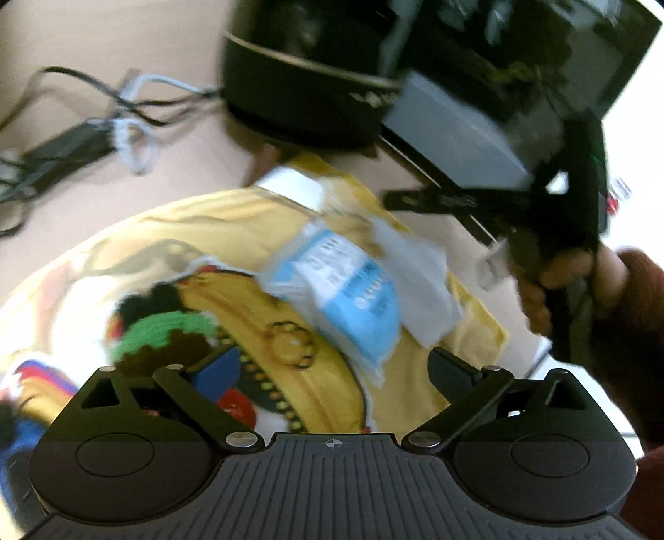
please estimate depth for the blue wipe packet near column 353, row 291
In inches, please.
8.9 inches.
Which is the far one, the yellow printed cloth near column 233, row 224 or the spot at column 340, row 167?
The spot at column 340, row 167.
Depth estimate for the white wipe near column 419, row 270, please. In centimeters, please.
29.0 centimeters.
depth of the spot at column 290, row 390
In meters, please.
0.214 meters.
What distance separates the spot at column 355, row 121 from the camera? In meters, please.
0.279 meters.
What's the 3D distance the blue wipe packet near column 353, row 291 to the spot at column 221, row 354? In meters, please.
0.124 meters.
